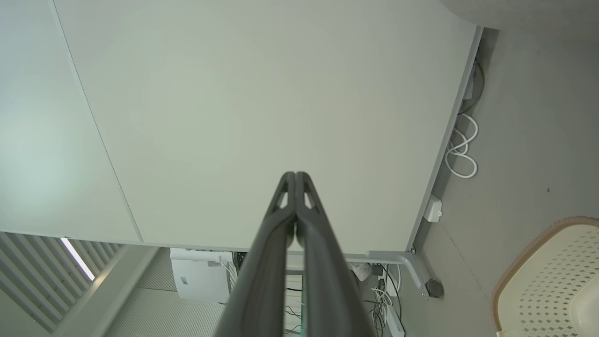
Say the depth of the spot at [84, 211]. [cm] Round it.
The depth is 92 cm.
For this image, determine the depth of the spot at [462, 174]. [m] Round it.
Somewhere near 0.74 m.
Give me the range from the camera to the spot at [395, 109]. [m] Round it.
Its depth is about 0.68 m.
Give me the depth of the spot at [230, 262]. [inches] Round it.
Maybe 43 in.
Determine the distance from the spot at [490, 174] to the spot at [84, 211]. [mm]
They're about 1465 mm apart.
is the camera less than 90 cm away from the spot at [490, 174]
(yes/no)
yes
